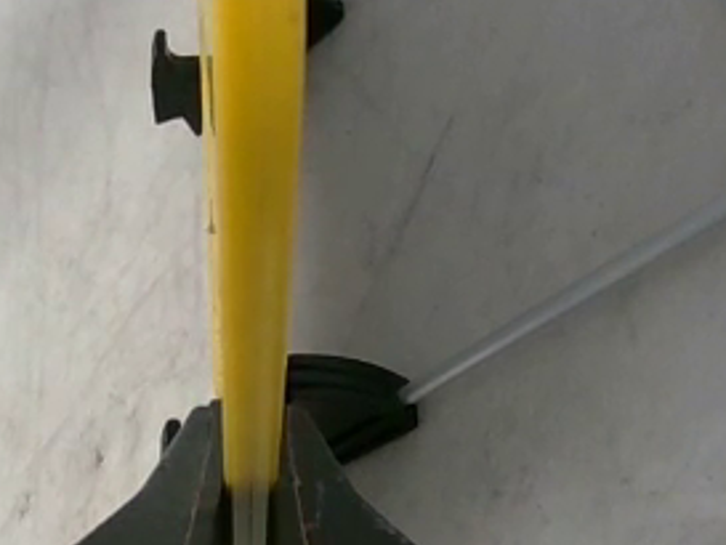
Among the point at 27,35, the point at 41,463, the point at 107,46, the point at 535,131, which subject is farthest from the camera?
the point at 27,35

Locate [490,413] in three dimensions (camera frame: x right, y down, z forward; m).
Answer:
(0.028, 0.032, 0.234)

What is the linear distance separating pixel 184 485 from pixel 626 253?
140 mm

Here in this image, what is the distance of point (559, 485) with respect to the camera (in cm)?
21.5

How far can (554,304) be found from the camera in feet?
0.763

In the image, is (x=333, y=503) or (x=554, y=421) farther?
(x=554, y=421)

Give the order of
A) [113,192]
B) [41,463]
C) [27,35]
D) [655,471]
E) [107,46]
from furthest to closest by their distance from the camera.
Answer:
[27,35] → [107,46] → [113,192] → [41,463] → [655,471]

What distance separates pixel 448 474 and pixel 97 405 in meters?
0.170

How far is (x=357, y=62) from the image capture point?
32.0 cm

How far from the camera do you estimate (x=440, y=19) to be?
29.8 cm

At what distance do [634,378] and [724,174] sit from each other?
0.044 m

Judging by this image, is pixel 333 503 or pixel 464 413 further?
pixel 464 413

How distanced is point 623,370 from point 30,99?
1.303 ft

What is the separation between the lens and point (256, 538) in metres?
0.111

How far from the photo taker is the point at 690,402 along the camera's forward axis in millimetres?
201

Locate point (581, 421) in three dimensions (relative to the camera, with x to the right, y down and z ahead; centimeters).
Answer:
(4.4, 3.1, 21.7)

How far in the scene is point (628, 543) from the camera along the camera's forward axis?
199 millimetres

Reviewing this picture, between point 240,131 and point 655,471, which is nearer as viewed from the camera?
point 240,131

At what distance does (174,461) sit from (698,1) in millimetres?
171

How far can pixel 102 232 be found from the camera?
1.342 ft

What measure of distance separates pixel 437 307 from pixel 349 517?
16.0 cm

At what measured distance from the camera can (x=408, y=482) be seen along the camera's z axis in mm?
245

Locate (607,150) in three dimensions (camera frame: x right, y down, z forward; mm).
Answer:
(54, -27, 238)
